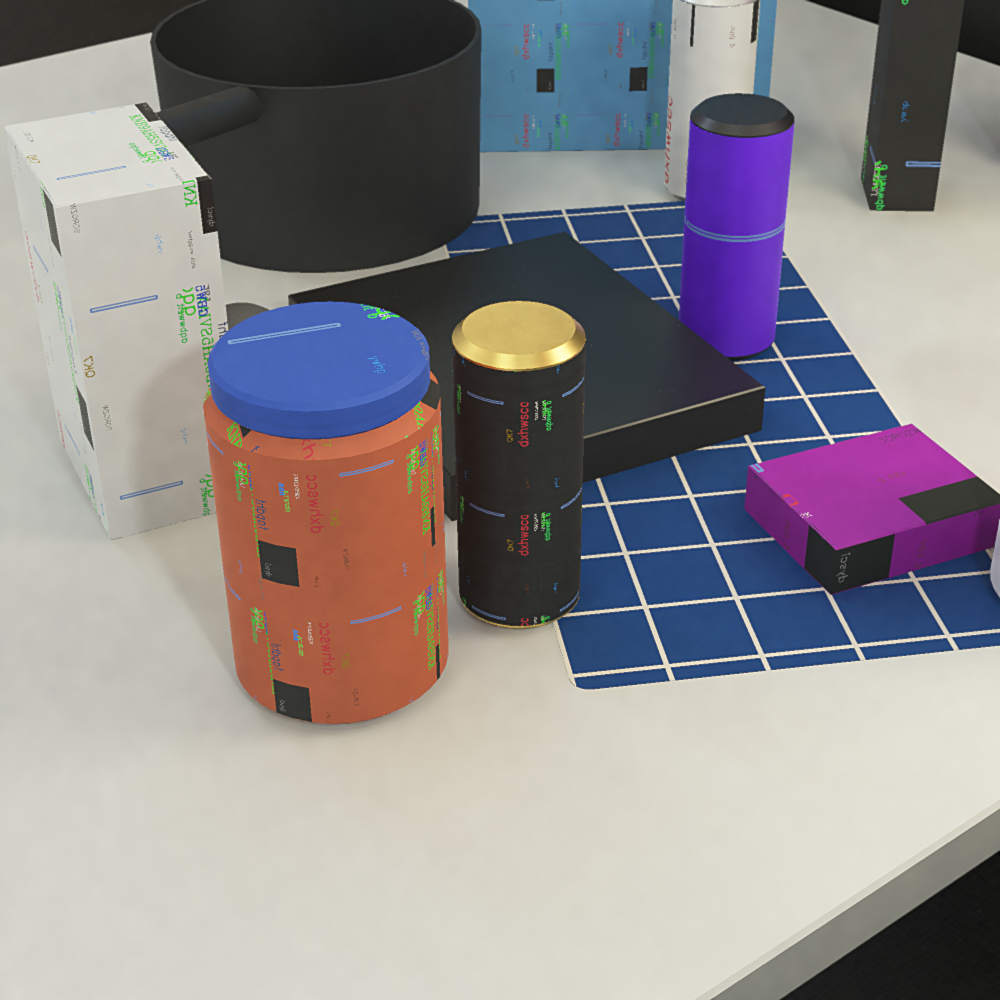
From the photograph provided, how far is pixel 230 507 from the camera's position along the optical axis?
0.632m

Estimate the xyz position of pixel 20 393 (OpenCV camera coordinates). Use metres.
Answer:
(-0.254, -0.056, 0.900)

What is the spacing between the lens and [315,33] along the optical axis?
1.129m

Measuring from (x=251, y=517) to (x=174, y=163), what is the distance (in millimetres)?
190

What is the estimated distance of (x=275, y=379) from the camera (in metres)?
0.609

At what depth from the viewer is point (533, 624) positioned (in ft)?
2.367

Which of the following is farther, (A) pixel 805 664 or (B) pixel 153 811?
(A) pixel 805 664

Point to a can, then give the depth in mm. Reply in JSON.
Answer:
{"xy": [519, 462], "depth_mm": 675}

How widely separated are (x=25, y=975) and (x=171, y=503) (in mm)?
268

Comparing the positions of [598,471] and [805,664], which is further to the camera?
[598,471]

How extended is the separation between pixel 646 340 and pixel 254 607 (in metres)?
0.316

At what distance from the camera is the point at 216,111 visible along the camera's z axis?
0.911 metres

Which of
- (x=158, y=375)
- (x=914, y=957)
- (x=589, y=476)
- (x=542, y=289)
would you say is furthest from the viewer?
(x=914, y=957)

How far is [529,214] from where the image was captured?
1.082 metres

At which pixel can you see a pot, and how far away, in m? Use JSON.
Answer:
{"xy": [327, 142], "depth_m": 0.967}

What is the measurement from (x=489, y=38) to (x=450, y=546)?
47.4 centimetres

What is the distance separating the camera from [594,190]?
1.113m

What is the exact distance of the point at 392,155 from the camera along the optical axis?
3.230 feet

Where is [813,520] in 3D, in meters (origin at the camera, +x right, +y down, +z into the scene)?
(0.138, 0.009, 0.748)
